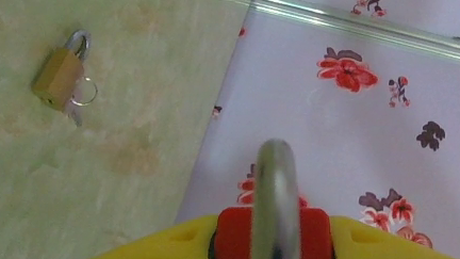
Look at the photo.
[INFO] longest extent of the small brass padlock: 1.8 inches
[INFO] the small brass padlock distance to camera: 8.0 inches
